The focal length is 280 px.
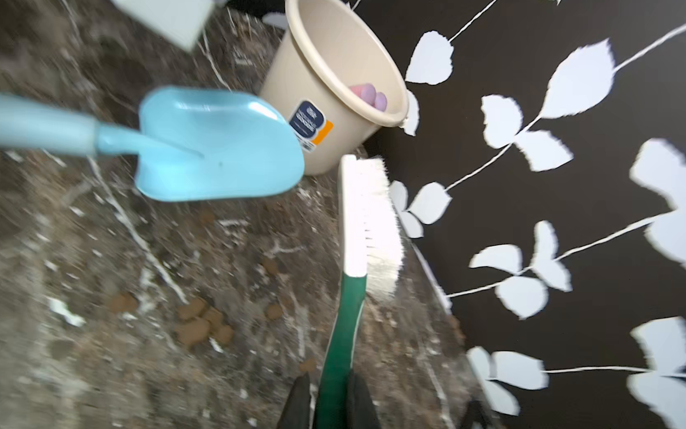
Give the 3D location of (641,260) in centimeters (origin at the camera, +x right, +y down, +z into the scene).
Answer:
(44.2, 6.5, 43.8)

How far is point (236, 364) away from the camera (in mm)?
294

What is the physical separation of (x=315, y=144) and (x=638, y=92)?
45.4 centimetres

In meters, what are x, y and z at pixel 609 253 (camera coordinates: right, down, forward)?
(0.416, 0.058, 0.460)

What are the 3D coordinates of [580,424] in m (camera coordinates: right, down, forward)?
(0.429, 0.355, 0.511)

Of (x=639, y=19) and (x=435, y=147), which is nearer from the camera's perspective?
(x=639, y=19)

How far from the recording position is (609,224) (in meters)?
0.456

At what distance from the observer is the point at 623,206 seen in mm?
444

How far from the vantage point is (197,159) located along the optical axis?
15.4cm

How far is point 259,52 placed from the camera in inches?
22.31

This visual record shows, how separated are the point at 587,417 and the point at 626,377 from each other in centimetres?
10.2

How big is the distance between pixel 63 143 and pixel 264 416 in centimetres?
29.8

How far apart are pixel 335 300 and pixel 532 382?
1.461 feet

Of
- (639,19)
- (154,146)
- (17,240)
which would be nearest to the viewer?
(154,146)

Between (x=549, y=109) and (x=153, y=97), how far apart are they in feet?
1.844

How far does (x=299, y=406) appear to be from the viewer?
0.243 ft

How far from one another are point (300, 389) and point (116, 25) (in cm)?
52.2

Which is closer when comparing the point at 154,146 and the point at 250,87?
the point at 154,146

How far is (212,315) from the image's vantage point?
0.295m

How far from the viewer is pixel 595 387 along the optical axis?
1.613ft

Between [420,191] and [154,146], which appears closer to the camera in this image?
[154,146]

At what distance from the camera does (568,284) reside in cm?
49.8

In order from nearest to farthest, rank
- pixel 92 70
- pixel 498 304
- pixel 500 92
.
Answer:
pixel 92 70 → pixel 500 92 → pixel 498 304
